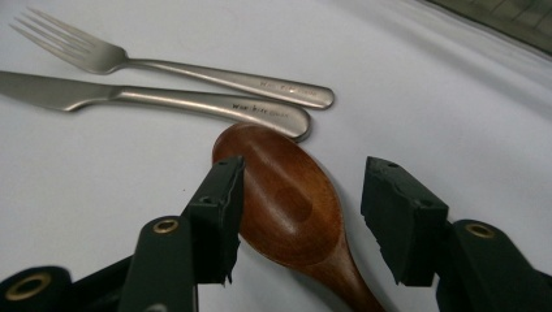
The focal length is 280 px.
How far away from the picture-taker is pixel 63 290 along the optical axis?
0.05m

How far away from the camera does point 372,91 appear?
5.40 inches

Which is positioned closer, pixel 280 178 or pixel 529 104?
pixel 280 178

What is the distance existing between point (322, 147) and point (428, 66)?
0.07 metres

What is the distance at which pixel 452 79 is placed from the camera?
0.435 ft

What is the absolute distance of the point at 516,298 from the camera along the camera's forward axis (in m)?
0.04

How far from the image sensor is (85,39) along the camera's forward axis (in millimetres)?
190

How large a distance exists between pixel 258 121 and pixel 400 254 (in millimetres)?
87

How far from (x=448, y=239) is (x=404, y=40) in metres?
0.12

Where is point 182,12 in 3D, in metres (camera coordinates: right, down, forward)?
(-0.061, -0.096, 0.186)

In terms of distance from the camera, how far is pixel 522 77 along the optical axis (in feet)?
0.42

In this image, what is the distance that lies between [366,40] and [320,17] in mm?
32

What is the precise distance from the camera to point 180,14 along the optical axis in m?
0.19

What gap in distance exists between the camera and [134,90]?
0.515 ft

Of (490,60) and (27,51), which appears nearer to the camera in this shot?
(490,60)

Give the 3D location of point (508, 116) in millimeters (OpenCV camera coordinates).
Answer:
(101, -18, 121)

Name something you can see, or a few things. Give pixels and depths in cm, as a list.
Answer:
- wooden spoon (287, 200): 9.6 cm
- knife (162, 99): 15.2 cm
